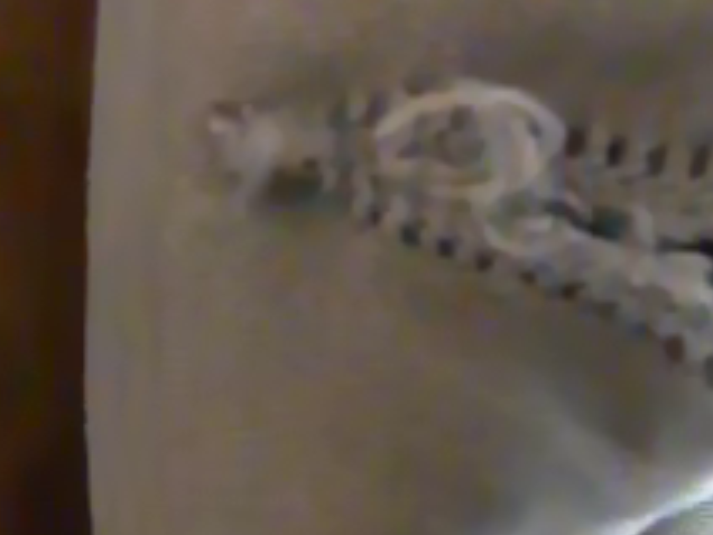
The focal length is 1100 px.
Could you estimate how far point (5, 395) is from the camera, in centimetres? Approximately 7.3 cm.
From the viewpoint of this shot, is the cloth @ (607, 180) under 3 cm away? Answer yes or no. No.
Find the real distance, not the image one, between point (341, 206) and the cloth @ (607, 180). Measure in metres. Approximately 0.015 m.
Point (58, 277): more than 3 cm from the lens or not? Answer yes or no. Yes.
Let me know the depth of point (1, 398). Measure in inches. Approximately 2.9 in.
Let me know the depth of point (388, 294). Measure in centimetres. Approximately 6.1 cm.
